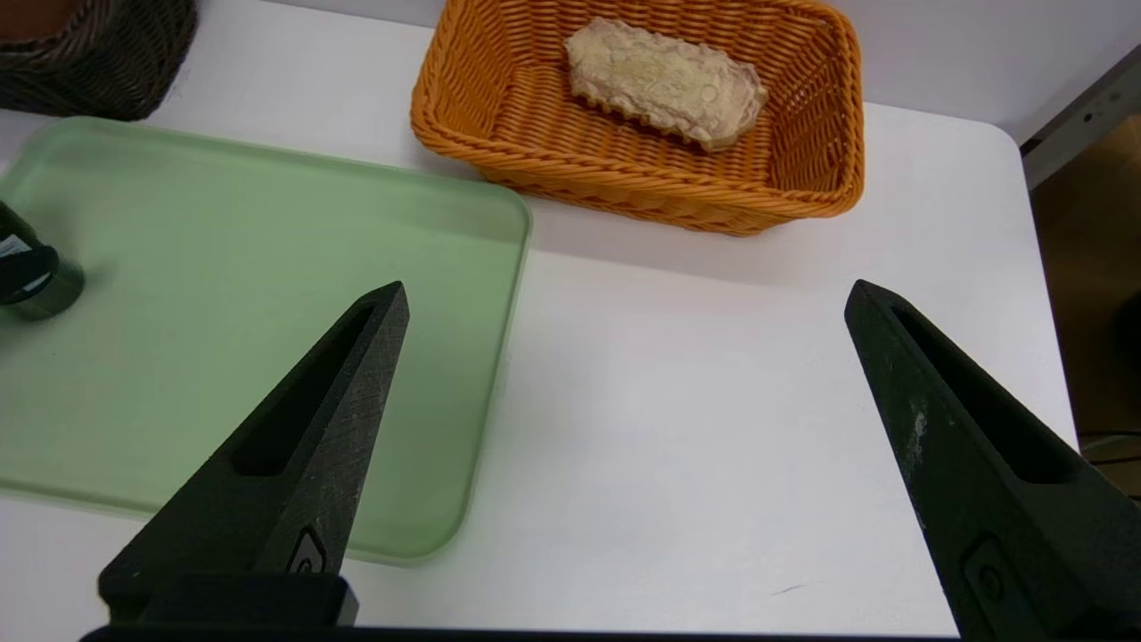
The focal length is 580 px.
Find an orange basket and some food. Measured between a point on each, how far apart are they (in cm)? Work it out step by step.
Orange basket: at (501, 119), depth ≈ 46.5 cm
Food: at (675, 86), depth ≈ 43.1 cm
Gap across the image ≈ 13.5 cm
Depth gap = 46.5 − 43.1 = 3.4 cm
Distance = √(gap across the image² + depth gap²) = √(13.5² + 3.4²) = 13.9 cm
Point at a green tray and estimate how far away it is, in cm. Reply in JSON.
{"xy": [232, 237], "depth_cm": 41.7}
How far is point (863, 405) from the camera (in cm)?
39.8
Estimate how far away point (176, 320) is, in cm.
38.9
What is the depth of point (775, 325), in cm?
41.8
